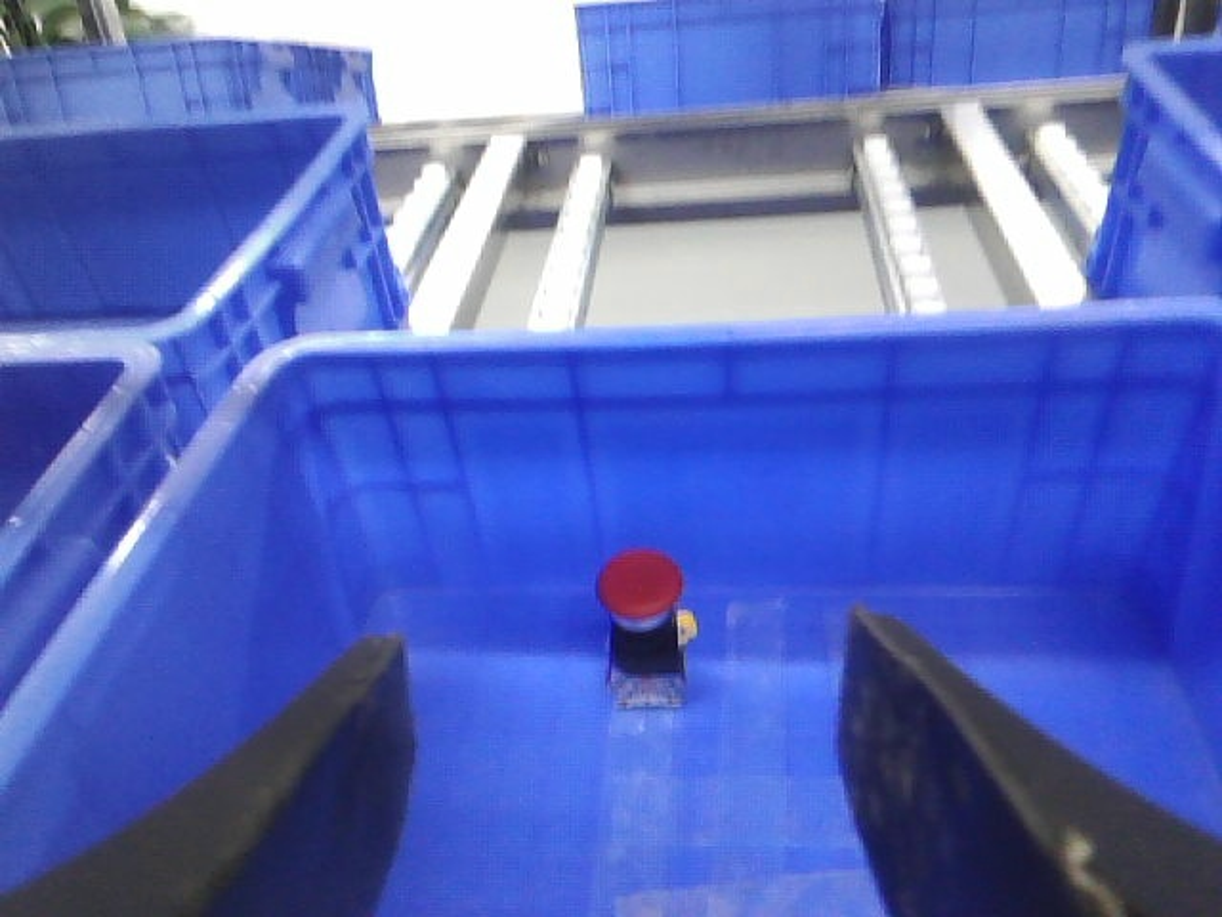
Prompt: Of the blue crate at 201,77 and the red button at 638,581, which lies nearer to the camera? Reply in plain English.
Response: The red button, I think.

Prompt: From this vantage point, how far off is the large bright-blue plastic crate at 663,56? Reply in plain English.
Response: The large bright-blue plastic crate at 663,56 sits about 4.4 feet away.

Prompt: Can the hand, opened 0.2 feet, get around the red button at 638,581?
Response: yes

